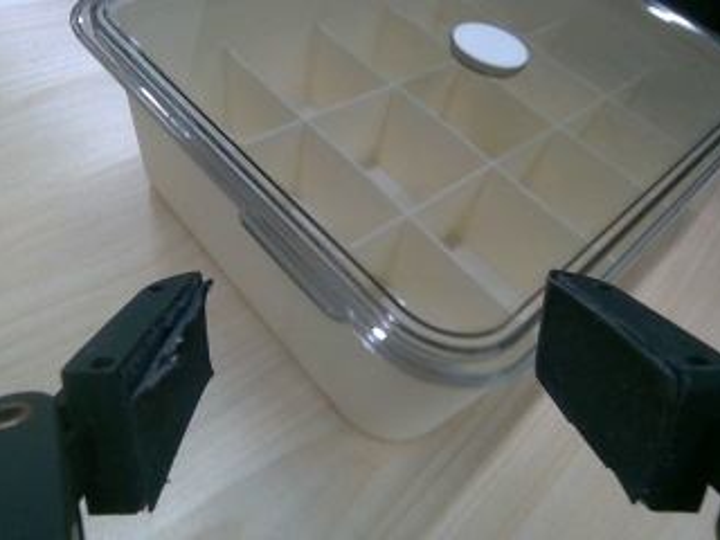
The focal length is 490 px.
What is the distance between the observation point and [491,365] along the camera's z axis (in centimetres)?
12.2

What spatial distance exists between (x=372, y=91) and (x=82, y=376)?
221mm

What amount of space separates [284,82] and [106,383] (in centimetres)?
23.8

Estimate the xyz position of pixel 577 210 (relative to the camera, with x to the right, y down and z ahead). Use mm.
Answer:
(113, -31, 263)

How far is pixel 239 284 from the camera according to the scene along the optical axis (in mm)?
201

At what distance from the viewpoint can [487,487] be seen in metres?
0.19

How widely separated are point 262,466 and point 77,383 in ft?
0.40

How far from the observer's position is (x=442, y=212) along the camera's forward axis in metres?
0.22

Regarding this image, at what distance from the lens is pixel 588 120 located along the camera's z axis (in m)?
0.29

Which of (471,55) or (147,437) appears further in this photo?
(471,55)

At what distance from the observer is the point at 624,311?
0.08 metres

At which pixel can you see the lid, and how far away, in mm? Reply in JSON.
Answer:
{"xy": [435, 169], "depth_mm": 247}

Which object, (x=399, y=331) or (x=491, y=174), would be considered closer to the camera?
(x=399, y=331)

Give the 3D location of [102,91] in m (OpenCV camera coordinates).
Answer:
(-0.144, -0.100, 0.263)

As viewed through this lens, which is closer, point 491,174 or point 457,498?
point 457,498

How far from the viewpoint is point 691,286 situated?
283mm

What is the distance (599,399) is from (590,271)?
0.219 ft

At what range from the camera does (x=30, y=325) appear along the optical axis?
17.9 centimetres
